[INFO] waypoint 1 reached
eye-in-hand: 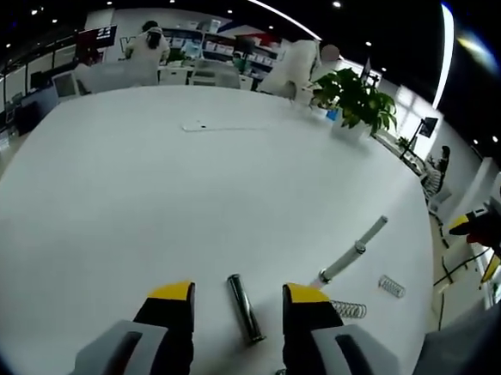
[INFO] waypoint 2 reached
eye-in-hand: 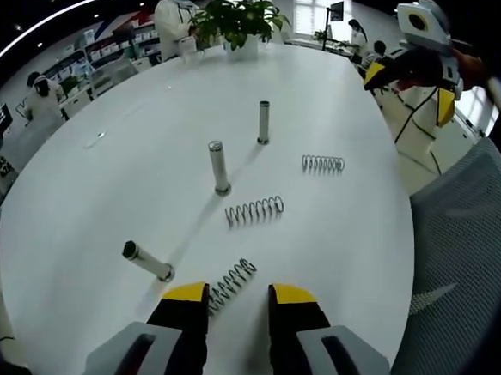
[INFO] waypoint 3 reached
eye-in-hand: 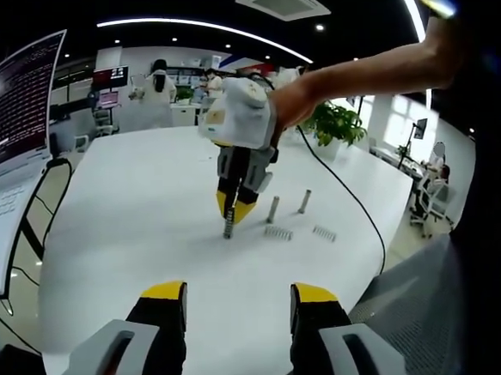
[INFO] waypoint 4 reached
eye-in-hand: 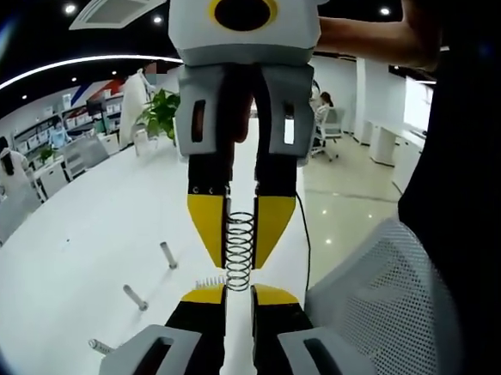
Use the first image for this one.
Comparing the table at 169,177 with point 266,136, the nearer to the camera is the table at 169,177.
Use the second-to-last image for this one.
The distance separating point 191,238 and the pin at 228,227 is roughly 7 cm.
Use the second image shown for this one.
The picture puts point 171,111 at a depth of 32 cm.
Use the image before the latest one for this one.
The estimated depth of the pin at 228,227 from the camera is 29 cm.
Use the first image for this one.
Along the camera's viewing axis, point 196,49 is 316 cm out.
